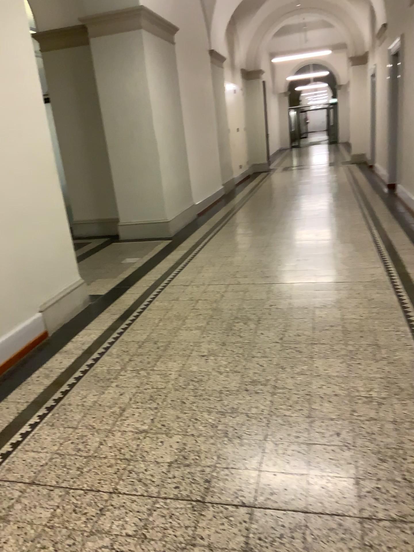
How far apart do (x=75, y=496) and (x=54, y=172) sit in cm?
263

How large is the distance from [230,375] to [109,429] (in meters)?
0.78

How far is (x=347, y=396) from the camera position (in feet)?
7.89

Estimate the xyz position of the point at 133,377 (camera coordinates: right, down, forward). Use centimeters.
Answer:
(-45, 67, 285)

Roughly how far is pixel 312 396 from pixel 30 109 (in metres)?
2.82

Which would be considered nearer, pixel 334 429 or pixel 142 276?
pixel 334 429

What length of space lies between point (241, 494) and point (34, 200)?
2628 millimetres

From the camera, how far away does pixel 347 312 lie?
342cm

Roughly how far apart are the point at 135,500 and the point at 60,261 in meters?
2.40

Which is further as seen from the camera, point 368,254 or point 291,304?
point 368,254

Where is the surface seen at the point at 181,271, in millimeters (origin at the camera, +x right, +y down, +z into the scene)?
(-263, 19, 4852)

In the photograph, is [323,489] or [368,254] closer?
[323,489]

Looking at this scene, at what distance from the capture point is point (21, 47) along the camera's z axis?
10.8ft

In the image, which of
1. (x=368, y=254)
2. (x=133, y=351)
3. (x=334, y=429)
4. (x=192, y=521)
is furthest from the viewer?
(x=368, y=254)

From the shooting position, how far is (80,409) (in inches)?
101

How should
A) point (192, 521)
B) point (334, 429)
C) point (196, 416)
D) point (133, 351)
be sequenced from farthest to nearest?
point (133, 351) > point (196, 416) > point (334, 429) > point (192, 521)

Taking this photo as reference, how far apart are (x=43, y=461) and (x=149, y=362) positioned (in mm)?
986

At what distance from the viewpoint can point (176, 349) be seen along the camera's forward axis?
3156mm

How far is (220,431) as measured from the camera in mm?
2246

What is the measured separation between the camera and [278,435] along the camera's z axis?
7.11 ft

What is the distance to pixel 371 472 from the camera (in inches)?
73.8

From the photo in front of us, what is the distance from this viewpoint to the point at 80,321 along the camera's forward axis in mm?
3822

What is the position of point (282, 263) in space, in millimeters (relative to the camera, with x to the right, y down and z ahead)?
(788, -71, 4734)
